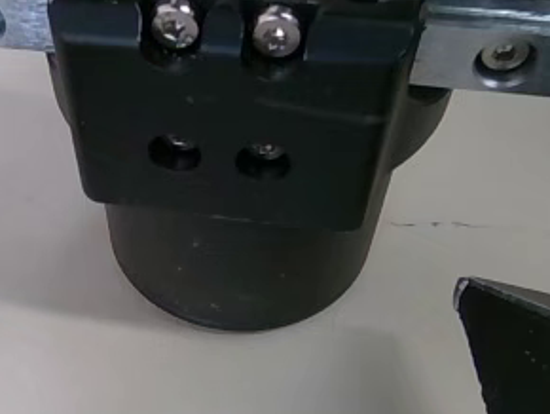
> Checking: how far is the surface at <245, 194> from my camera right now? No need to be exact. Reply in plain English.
The distance between the lens and the surface at <245, 194> is 8 cm.
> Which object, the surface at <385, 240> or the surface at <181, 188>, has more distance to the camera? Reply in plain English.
In this photo, of the surface at <385, 240> and the surface at <181, 188>, the more distant one is the surface at <385, 240>.
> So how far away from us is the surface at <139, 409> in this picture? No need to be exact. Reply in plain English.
Along the camera's viewing axis, the surface at <139, 409> is 11 cm out.
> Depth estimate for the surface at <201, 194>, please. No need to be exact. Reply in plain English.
In camera coordinates, the surface at <201, 194> has a depth of 8 cm.
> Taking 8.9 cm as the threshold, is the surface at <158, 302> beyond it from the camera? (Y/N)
Y
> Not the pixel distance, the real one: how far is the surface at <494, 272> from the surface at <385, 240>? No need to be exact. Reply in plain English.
Taking depth into account, the surface at <494, 272> and the surface at <385, 240> are 2 cm apart.
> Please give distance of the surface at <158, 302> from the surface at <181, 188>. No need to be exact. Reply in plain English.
The surface at <158, 302> and the surface at <181, 188> sit about 4 cm from each other.
